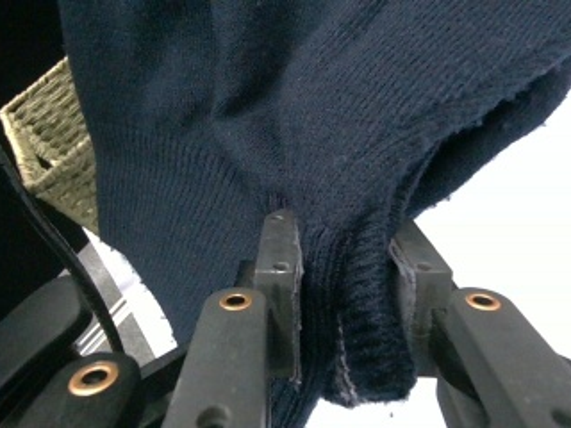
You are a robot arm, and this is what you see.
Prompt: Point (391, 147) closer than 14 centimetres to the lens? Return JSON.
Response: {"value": true}

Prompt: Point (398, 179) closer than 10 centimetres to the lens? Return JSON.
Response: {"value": true}

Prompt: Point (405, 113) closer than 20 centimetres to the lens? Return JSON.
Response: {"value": true}

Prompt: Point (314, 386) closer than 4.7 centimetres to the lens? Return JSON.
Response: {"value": false}

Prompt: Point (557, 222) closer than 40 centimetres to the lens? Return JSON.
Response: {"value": true}

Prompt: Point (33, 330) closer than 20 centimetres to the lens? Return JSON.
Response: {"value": false}

